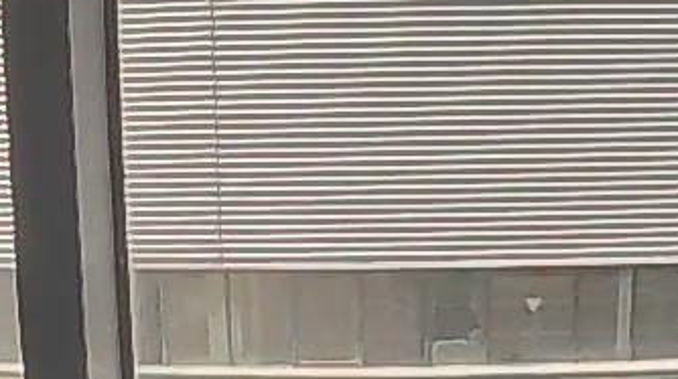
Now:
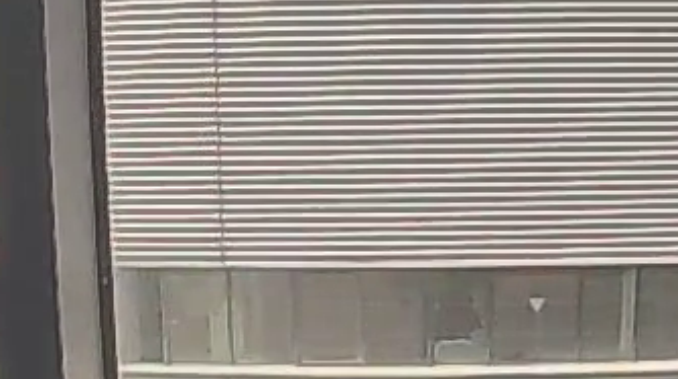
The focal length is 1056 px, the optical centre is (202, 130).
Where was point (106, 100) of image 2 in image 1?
[122, 96]
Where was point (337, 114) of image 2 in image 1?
[336, 104]
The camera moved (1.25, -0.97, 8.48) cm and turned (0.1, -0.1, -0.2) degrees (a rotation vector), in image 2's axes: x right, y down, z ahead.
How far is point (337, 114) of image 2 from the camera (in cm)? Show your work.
In image 1: (336, 104)
Lens distortion: small
Corrected for the turn = (336, 104) rotated by (-0.1, 0.1, 0.2) degrees = (338, 106)
Shift in y = 106 - 114 = -8 px, too small to triangulate
Depth ≈ 97.5 cm
